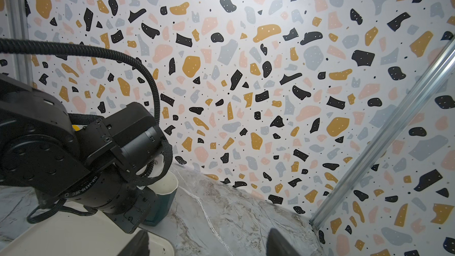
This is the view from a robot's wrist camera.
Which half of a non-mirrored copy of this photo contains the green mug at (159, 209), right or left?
Left
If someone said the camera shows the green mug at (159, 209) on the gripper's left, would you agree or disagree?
Agree
